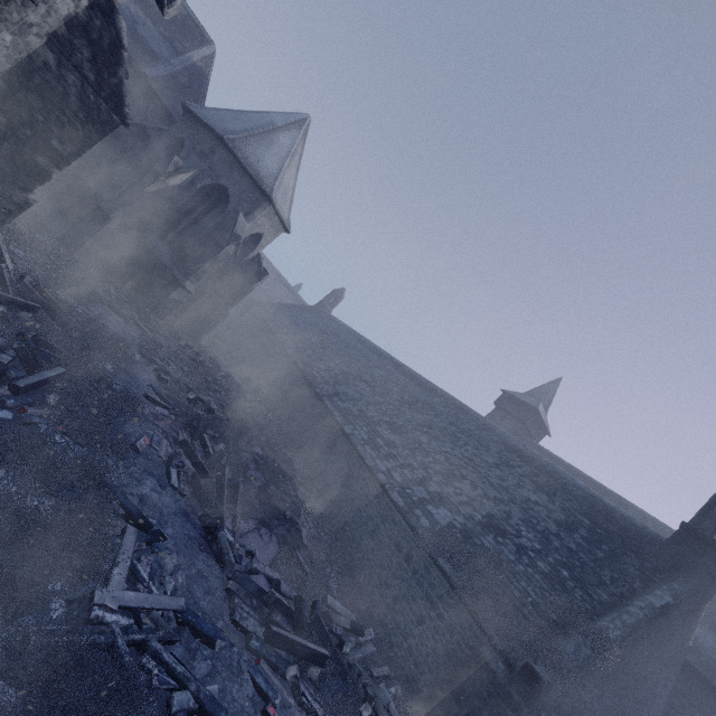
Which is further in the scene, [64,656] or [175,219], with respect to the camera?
[175,219]

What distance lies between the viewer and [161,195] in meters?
14.2

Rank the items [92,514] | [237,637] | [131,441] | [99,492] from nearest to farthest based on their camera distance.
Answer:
[92,514], [99,492], [237,637], [131,441]

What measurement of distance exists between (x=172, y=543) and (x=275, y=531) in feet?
10.5

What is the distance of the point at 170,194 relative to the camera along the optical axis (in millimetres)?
14453

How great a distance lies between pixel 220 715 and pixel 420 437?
13.8 metres

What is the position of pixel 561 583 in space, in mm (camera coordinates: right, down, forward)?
(5955, 6612, 10500)

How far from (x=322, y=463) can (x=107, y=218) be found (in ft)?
43.0

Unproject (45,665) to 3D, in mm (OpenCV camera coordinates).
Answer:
(-3089, 3034, 3537)

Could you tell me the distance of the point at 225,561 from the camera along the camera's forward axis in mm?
7355

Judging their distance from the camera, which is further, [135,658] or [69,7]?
[69,7]

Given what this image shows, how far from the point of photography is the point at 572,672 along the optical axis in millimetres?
7828

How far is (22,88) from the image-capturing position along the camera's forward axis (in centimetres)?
652

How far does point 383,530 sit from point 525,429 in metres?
25.3

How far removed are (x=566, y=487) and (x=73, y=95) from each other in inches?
787

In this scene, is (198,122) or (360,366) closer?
(198,122)

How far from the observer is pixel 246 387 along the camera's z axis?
20.3 metres

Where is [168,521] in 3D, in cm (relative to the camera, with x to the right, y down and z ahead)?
(-375, 324, 707)

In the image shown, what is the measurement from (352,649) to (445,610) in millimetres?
2941

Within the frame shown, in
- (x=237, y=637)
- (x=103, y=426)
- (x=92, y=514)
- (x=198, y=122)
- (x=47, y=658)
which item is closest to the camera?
(x=47, y=658)

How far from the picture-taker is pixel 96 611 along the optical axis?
14.9ft

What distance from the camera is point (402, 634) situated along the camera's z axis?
10.0m

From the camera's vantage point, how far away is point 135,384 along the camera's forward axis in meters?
10.3
